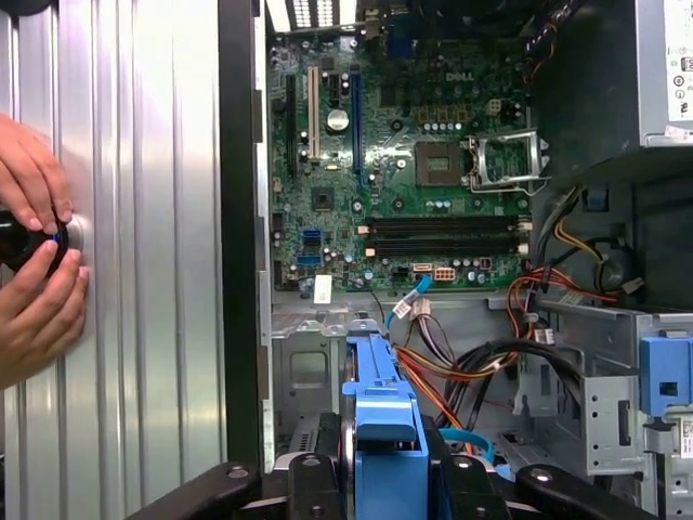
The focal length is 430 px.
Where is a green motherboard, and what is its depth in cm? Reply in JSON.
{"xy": [376, 208], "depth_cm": 40.5}
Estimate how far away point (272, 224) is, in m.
0.396
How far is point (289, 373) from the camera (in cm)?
41.7
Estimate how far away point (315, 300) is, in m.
0.341
